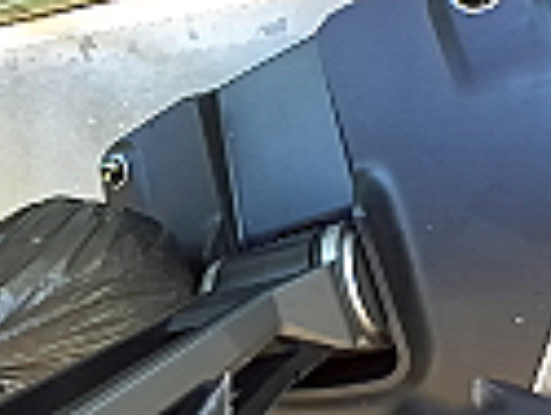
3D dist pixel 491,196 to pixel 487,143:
5.3 cm
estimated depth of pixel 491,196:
37.7 cm
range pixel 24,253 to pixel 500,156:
46.2 cm
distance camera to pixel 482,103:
38.2 cm
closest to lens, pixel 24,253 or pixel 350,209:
Pixel 24,253
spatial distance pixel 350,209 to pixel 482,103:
18.0 cm
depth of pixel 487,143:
38.0 cm
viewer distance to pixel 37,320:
35.9 cm
